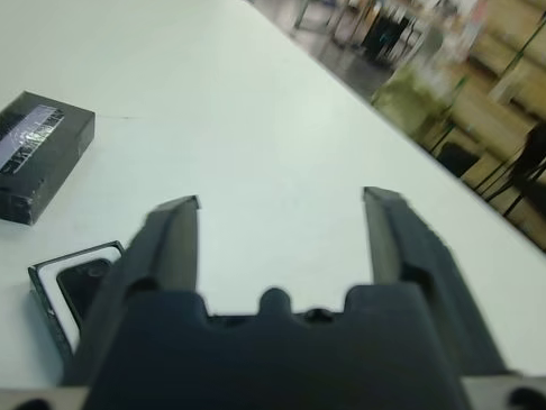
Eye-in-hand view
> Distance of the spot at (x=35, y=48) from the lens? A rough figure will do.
~37 cm
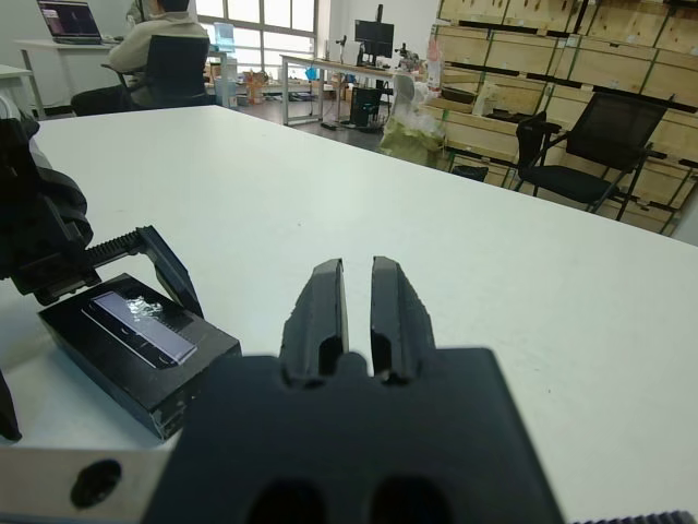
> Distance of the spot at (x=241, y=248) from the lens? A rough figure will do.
~32 cm
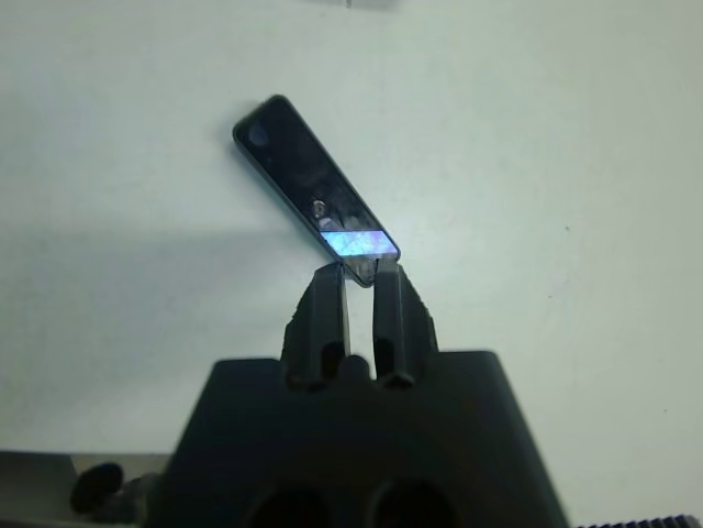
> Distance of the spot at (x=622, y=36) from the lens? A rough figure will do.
~21 cm
